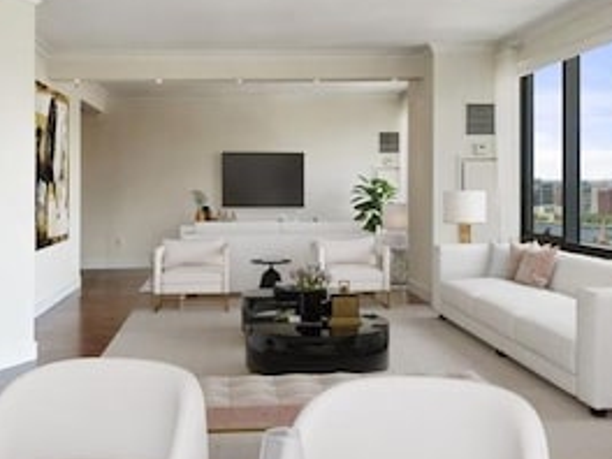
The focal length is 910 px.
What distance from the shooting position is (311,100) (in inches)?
561

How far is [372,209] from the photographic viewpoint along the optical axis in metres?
13.3

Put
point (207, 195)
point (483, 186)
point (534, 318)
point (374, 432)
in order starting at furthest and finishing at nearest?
point (207, 195) → point (483, 186) → point (534, 318) → point (374, 432)

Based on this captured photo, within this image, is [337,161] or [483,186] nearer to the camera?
[483,186]

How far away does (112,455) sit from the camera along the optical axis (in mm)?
1862

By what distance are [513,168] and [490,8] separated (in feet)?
7.11

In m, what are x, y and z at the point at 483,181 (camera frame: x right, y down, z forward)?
(1.78, -0.47, 9.45)

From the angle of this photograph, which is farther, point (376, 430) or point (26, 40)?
point (26, 40)

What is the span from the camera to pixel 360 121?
14.4m

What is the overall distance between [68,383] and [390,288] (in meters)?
8.14

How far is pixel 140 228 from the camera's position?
14.0 meters

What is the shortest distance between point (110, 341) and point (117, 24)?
2948mm

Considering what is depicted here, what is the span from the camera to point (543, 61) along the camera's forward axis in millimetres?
8715

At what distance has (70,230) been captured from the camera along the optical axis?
35.9 feet

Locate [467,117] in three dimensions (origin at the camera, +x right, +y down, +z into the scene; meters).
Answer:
(1.63, -1.14, 9.52)

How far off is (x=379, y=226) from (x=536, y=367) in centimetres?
711

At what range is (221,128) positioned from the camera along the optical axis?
14152 millimetres

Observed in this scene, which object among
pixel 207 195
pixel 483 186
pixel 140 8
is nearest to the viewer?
pixel 140 8

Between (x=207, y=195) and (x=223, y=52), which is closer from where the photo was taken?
(x=223, y=52)

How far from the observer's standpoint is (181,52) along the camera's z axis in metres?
9.77

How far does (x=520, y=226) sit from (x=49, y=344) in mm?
5295

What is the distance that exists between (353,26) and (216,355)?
11.5 feet

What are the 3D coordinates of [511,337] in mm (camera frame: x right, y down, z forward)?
(1421, 757, 6454)
